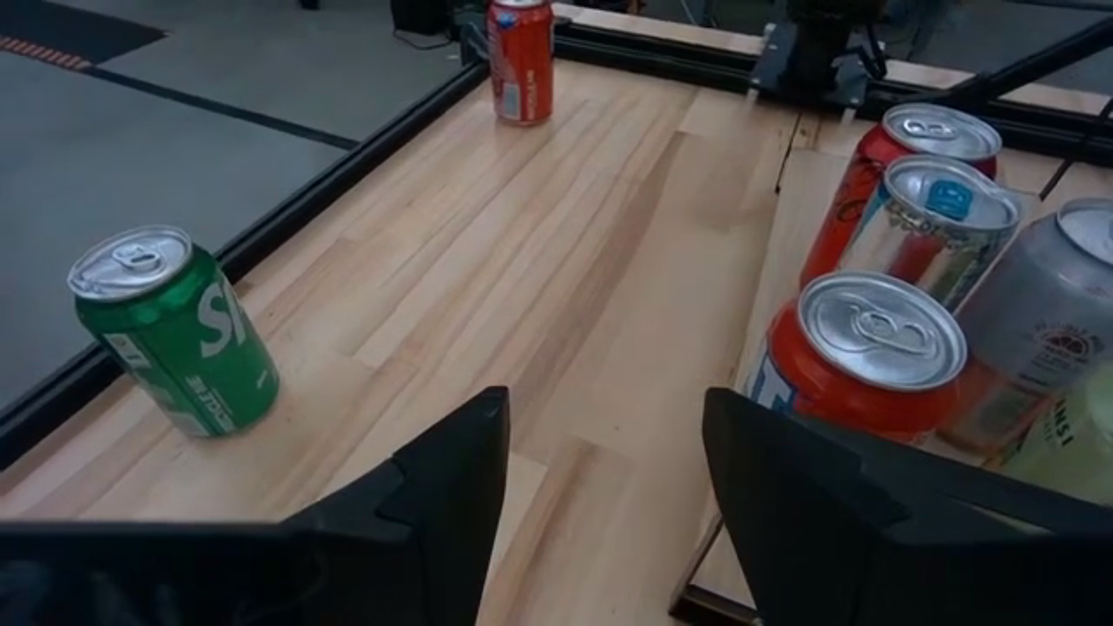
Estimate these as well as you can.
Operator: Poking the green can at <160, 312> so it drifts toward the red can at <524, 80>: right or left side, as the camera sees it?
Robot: left
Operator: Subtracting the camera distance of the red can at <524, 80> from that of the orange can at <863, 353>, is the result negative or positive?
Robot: negative
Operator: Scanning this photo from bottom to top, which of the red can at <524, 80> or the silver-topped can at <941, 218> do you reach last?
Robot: the red can
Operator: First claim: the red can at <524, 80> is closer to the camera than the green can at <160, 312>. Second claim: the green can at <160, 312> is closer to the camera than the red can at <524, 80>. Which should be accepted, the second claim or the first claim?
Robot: the second claim
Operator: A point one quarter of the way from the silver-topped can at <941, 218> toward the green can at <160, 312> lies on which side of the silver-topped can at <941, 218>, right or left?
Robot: left
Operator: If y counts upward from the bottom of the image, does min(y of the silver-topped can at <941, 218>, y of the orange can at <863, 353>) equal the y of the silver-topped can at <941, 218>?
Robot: no
